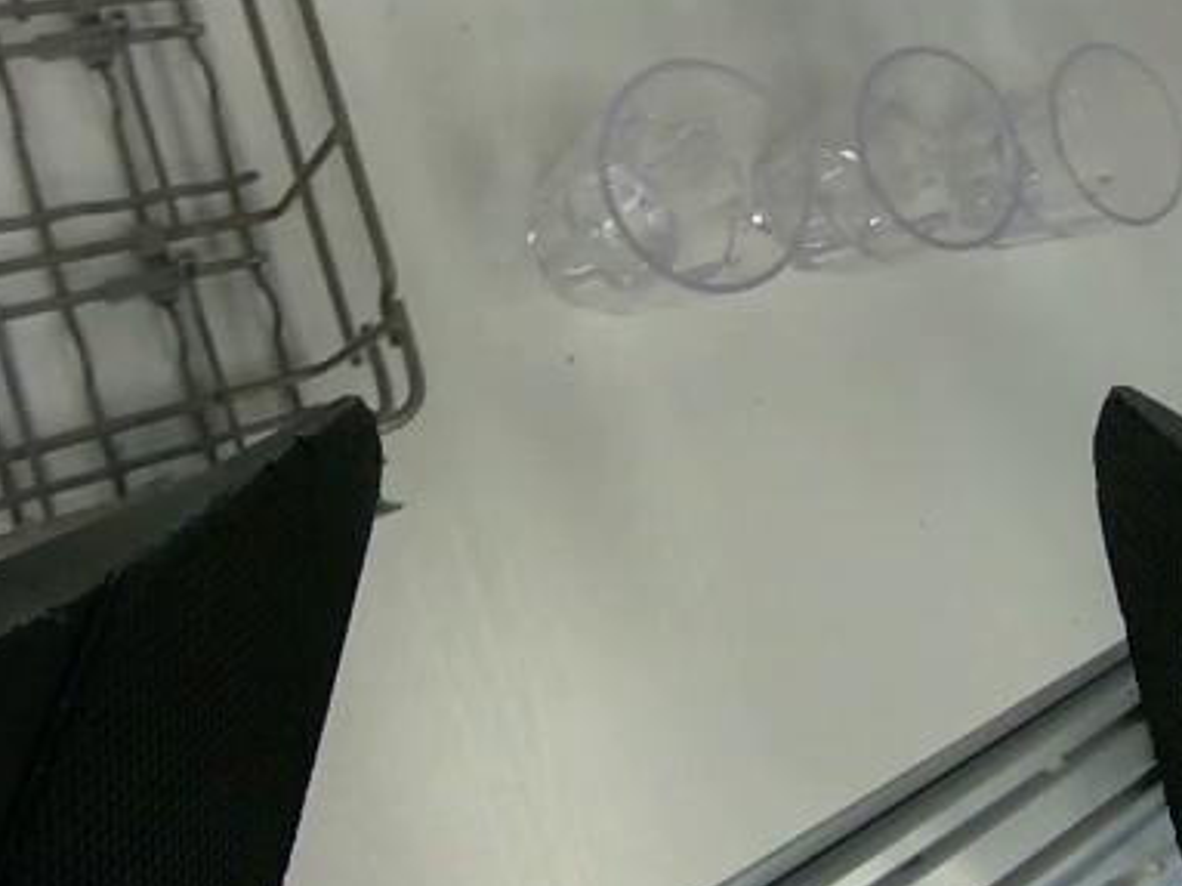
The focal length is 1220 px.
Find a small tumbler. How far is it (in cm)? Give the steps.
Location: (677, 199)
Endpoints: (589, 307), (769, 104)
Size in pixels = √((769 − 589)² + (307 − 104)²) = 271 px
Real size ≈ 10.5 cm
Depth = focal length × real size ÷ size in pixels = 1220 × 10.5 ÷ 271 = 47.3 cm
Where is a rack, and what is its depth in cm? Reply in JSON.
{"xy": [60, 239], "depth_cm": 38.5}
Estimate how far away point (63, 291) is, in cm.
38.2
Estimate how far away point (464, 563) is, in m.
0.43
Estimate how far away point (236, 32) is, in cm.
43.1
